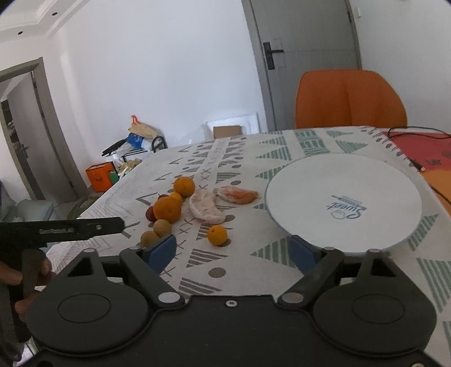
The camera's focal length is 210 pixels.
Prompt: Is the small orange small enough across to fit a 5 cm opening?
Response: yes

Prompt: Taking depth into account, what's the distance between the small orange at (217, 235) and the white plate at (343, 198)? No need to be exact. Reply in plain English.
Response: Best guess: 18 cm.

